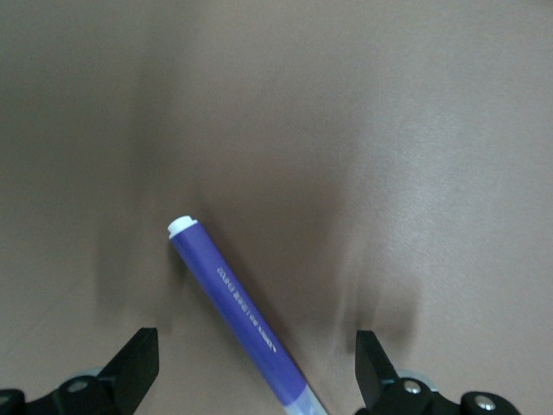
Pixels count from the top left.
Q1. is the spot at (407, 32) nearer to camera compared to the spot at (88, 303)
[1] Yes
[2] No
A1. 1

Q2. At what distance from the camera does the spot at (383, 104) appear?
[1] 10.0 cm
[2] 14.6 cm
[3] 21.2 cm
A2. 2

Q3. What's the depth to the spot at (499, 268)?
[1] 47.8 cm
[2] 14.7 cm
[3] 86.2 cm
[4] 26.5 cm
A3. 2

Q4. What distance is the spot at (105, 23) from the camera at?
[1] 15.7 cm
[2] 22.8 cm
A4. 1

